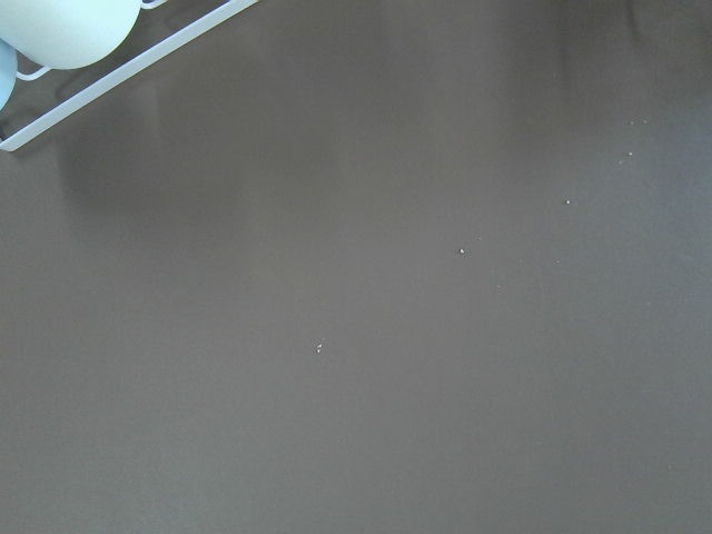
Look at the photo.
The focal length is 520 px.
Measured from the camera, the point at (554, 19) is 32.6 cm away.
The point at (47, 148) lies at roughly 33.7 cm from the camera.
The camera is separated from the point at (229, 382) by 34.1 cm.
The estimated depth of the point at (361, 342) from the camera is 33.8 cm.
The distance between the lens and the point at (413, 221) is 33.4 cm.
